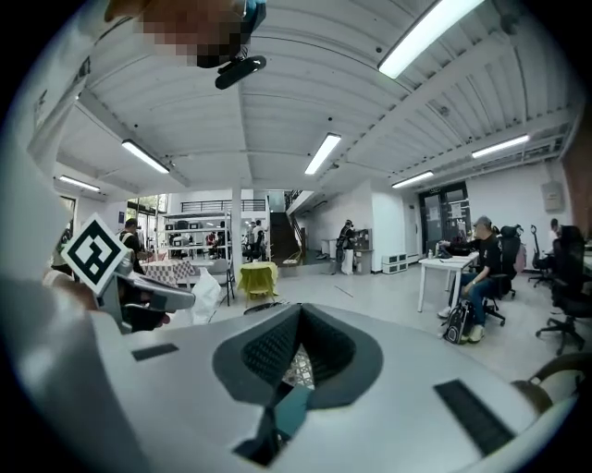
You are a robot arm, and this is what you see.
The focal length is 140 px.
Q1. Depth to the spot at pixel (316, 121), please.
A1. 1.79 m.

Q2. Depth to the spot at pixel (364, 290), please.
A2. 2.63 m.

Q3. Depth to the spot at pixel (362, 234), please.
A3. 4.05 m.

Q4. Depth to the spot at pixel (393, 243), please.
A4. 3.87 m.

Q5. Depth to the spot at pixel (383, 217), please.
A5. 3.78 m.

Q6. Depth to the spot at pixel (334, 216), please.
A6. 5.51 m.

